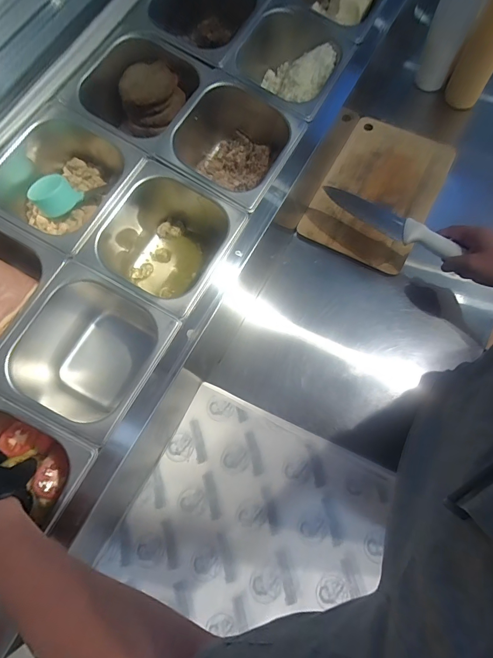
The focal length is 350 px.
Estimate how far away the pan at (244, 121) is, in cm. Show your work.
Edge pixels: (185, 111), (279, 171)
Real size ≈ 17.1 cm
Size in the image = √((279 − 185)² + (171 − 111)²) = 112 px
Distance = focal length × real size / size in the image = 350 × 17.1 / 112 = 53.4 cm
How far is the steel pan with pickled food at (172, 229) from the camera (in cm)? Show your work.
Edge pixels: (109, 208), (214, 271)
Real size ≈ 17.5 cm
Size in the image = √((214 − 109)² + (271 − 208)²) = 122 px
Distance = focal length × real size / size in the image = 350 × 17.5 / 122 = 50.2 cm
